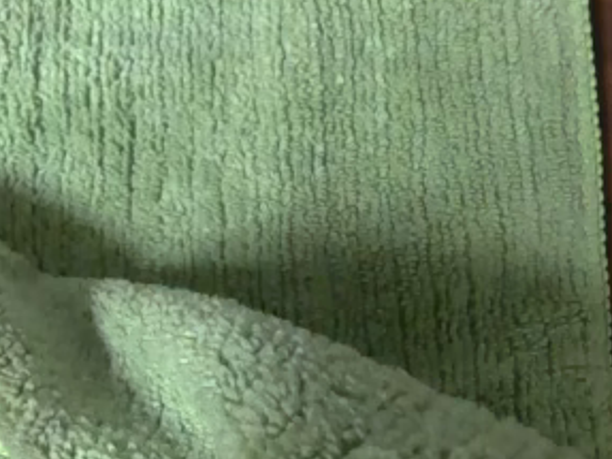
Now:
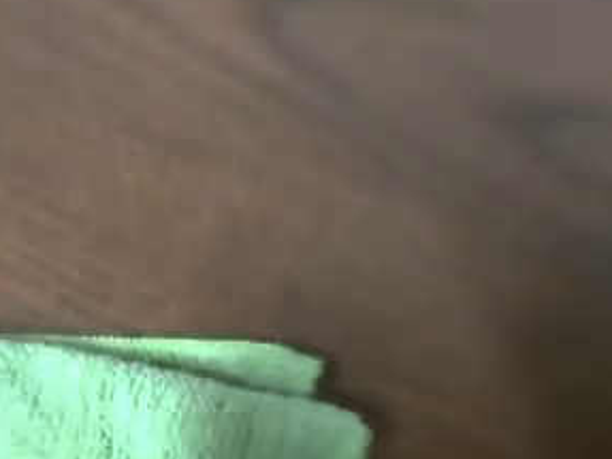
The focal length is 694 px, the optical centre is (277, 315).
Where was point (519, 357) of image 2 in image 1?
out of view
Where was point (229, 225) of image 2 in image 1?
out of view
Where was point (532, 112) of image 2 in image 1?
out of view
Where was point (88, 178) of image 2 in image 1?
out of view
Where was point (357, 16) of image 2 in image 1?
out of view
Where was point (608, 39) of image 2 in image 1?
out of view
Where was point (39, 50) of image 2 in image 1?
out of view
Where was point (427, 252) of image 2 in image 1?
out of view
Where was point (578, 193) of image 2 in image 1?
out of view
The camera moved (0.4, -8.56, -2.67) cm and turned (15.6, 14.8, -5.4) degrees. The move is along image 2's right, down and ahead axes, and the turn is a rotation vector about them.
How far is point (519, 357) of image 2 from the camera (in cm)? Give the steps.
In image 1: out of view, so can't triangulate
Depth by eye ≈ 23.1 cm
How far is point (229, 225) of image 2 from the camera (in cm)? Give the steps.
In image 1: out of view, so can't triangulate
Depth by eye ≈ 23.3 cm
